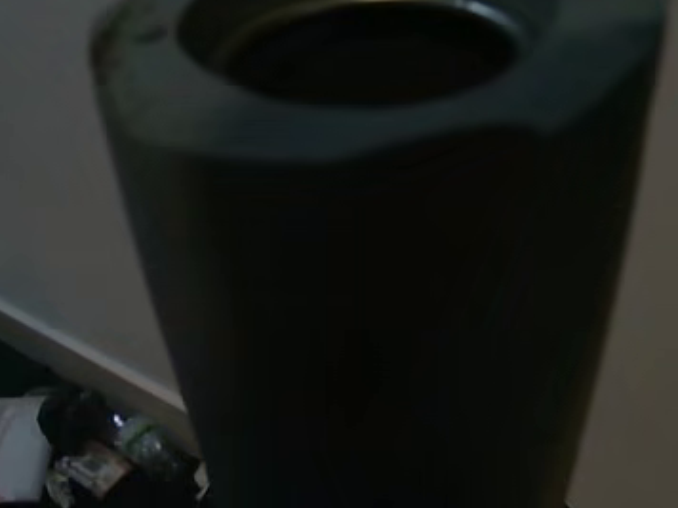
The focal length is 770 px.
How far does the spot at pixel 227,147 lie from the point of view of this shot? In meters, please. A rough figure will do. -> ~0.05 meters.
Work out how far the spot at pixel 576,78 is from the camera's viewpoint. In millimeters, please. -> ~57 millimeters.
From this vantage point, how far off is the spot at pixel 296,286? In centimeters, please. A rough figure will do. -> ~5 centimeters.
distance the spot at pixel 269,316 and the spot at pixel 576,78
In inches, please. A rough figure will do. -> ~1 inch.
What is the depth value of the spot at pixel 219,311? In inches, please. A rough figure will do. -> ~2 inches.
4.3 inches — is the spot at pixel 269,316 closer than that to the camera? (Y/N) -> Y.
